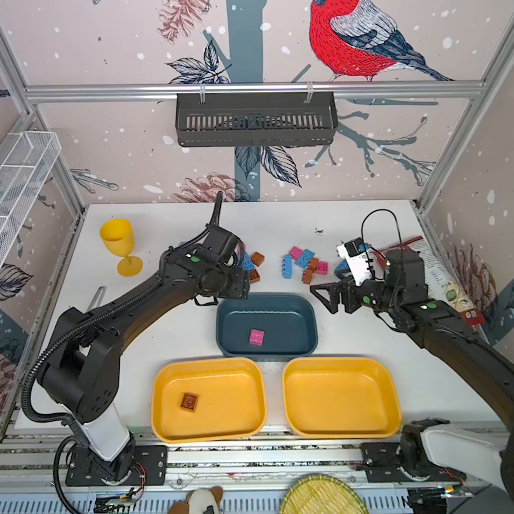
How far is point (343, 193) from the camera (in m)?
1.28
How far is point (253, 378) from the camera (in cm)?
85.5
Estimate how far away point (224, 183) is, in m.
1.24
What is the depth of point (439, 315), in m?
0.60
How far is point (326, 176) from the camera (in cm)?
122.3
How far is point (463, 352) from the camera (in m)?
0.53
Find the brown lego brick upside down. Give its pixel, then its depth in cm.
(188, 401), 81.2 cm
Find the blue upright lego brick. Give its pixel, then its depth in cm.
(287, 265), 106.2 cm
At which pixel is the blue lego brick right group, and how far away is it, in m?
(306, 255), 1.106 m
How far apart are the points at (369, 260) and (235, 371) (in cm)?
40.6
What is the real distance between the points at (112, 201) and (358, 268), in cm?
89.6
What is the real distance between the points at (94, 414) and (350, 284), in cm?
51.3
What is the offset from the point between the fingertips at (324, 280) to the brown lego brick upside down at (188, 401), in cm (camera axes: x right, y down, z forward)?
-31.1, 26.8, -2.8
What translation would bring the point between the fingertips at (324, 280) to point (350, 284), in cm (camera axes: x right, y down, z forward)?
2.6, -0.5, -10.5
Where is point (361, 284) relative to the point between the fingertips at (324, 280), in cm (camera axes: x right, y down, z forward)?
5.3, -0.4, -9.5
